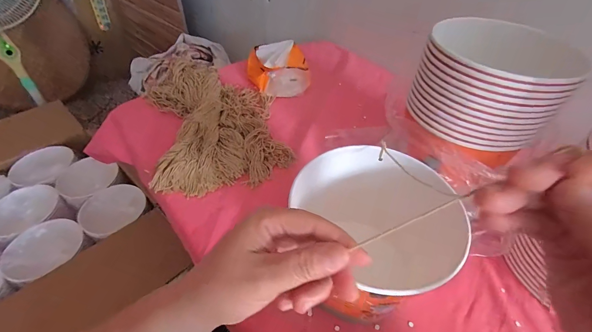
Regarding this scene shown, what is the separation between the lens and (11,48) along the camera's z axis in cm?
114.0

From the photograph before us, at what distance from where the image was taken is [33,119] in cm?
121.1

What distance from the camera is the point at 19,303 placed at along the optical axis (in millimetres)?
640

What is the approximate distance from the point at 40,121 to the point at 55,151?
50.3 cm

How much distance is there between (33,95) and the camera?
1.395 metres

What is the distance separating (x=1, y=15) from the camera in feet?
3.358

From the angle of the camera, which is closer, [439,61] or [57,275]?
[439,61]

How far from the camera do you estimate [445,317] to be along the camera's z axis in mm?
335

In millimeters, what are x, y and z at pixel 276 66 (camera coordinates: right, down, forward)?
(-41, -213, 621)

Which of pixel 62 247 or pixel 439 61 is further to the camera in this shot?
pixel 62 247

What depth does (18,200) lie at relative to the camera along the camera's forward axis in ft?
2.599

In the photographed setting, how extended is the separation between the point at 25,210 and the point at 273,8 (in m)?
1.025

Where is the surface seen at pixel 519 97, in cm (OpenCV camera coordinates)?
(22.7, -7.0, 29.6)

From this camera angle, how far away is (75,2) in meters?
1.846

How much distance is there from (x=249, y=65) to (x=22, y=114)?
3.540 ft

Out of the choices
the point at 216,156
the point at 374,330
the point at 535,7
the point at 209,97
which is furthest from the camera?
the point at 535,7

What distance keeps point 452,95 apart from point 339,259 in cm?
26.0

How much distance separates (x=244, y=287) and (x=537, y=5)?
106.5 centimetres

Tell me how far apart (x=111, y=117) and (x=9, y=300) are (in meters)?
0.458

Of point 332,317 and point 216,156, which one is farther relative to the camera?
point 216,156

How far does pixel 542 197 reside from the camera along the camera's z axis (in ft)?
0.433

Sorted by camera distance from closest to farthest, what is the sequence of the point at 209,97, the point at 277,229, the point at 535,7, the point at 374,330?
the point at 277,229, the point at 374,330, the point at 209,97, the point at 535,7

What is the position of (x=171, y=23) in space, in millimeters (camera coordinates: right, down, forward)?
(-993, -1139, 2325)
